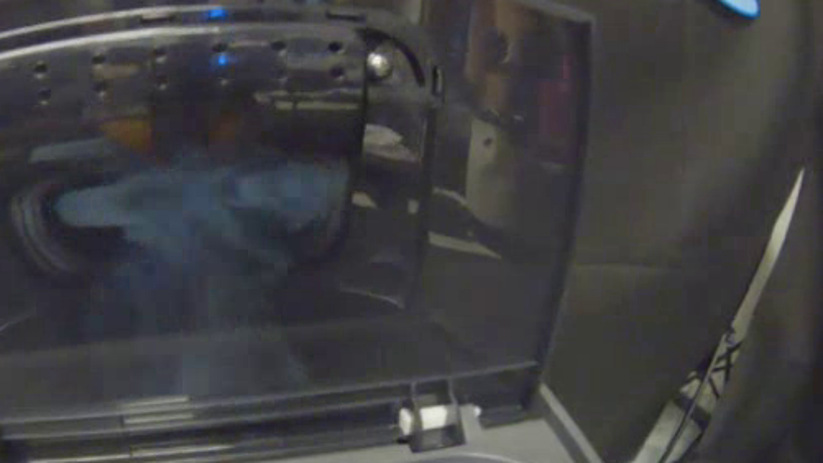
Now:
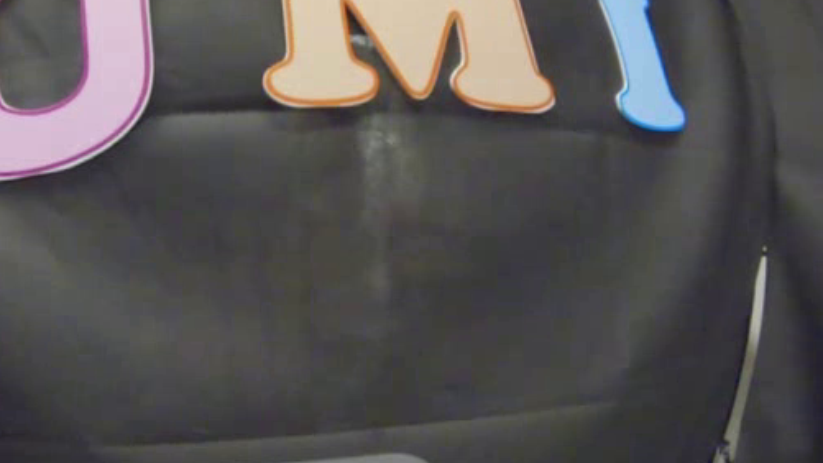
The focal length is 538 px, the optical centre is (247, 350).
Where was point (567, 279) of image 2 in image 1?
[632, 131]
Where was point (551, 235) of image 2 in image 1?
[623, 79]
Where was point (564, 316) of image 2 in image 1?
[623, 171]
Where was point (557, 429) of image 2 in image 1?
[594, 295]
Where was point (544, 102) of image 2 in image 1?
out of view
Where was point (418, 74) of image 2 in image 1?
out of view
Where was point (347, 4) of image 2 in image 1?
out of view
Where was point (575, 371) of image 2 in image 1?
[624, 235]
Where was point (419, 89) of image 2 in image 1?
out of view
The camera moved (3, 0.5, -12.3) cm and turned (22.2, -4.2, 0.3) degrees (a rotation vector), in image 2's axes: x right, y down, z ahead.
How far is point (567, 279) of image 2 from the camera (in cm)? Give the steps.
Match in image 1: (632, 131)
Lens distortion: too large to triangulate
Depth by eye ≈ 52.9 cm
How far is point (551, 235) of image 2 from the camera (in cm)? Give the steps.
Match in image 1: (623, 79)
Lens distortion: too large to triangulate
Depth by eye ≈ 51.2 cm
